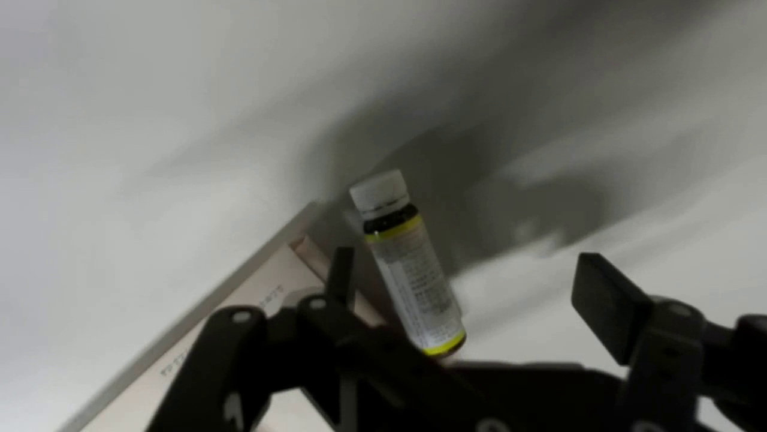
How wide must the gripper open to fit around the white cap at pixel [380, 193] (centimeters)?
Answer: 2.1 centimeters
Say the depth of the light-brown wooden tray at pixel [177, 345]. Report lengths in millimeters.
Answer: 200 millimeters
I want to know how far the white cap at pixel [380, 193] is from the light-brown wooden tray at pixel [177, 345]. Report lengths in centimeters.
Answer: 12.0 centimeters
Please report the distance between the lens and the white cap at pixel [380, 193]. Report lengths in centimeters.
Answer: 16.5 centimeters
